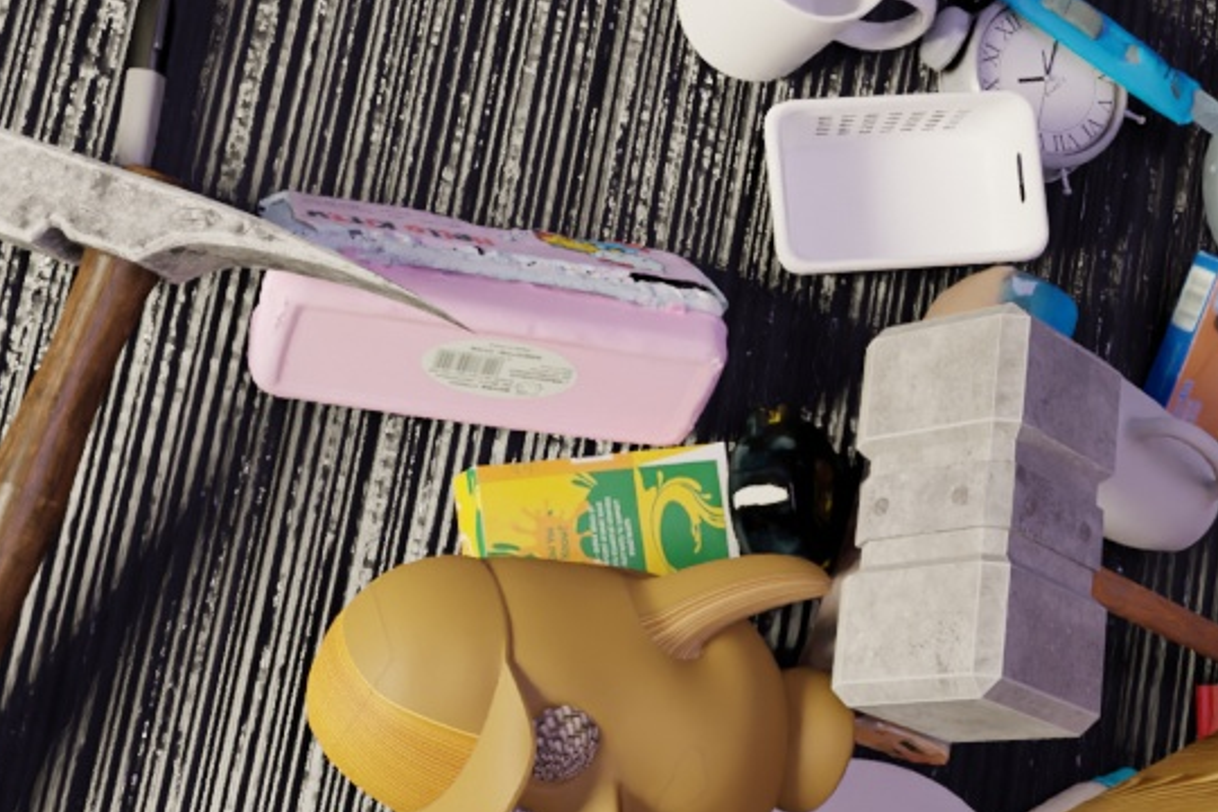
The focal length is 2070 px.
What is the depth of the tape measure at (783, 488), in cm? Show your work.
Edge pixels: (784, 407), (784, 555)
Physical span across the line of sight ≈ 6.7 cm
Apparent span = 555 − 407 = 148 px
Depth = focal length × physical span ÷ apparent span = 2070 × 6.7 ÷ 148 = 93.7 cm
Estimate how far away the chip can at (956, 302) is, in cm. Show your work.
Edge pixels: (1010, 266), (865, 748)
Physical span across the line of sight ≈ 23.5 cm
Apparent span = √((1010 − 865)² + (748 − 266)²) = 503 px
Depth = focal length × physical span ÷ apparent span = 2070 × 23.5 ÷ 503 = 96.7 cm
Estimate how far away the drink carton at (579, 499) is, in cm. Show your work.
Edge pixels: (458, 531), (731, 504)
Physical span across the line of sight ≈ 12.2 cm
Apparent span = √((731 − 458)² + (531 − 504)²) = 274 px
Depth = focal length × physical span ÷ apparent span = 2070 × 12.2 ÷ 274 = 92.2 cm
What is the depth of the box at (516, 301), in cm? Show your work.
Edge pixels: (260, 289), (725, 358)
Physical span across the line of sight ≈ 20.5 cm
Apparent span = √((725 − 260)² + (358 − 289)²) = 470 px
Depth = focal length × physical span ÷ apparent span = 2070 × 20.5 ÷ 470 = 90.3 cm
